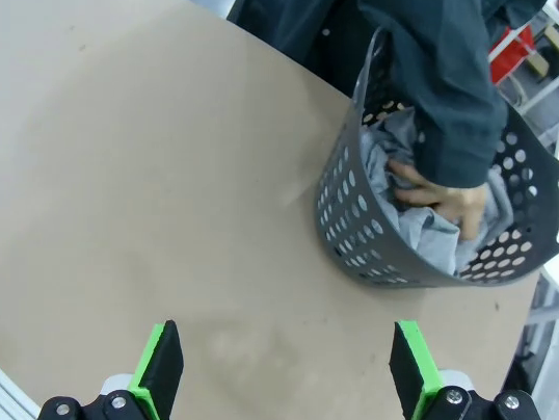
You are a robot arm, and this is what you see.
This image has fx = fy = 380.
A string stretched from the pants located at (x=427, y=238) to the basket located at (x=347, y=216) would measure 9.3 cm.
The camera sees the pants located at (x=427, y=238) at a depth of 36.5 cm.
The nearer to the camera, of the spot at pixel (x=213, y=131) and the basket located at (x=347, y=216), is the basket located at (x=347, y=216).
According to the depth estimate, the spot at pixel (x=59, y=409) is 8.4 cm from the camera.
